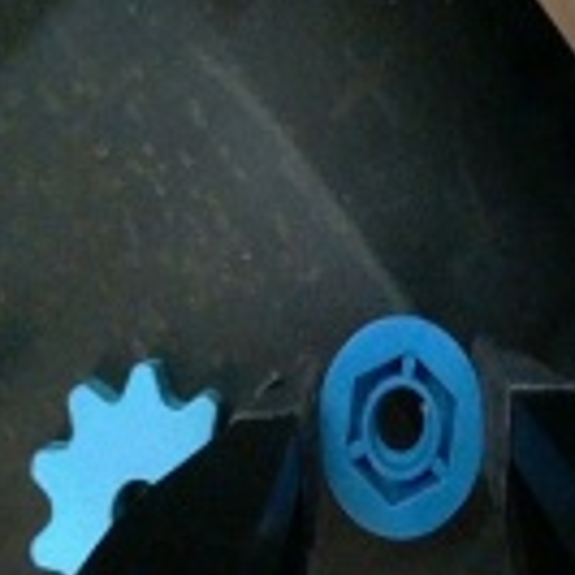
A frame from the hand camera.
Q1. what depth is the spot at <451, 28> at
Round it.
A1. Roughly 16 centimetres.

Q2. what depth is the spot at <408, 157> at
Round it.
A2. Roughly 16 centimetres.

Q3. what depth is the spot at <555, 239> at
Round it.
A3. Roughly 16 centimetres.

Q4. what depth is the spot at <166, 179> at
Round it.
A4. Roughly 17 centimetres.

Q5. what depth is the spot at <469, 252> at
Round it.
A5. Roughly 16 centimetres.

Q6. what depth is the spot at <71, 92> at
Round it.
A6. Roughly 17 centimetres.

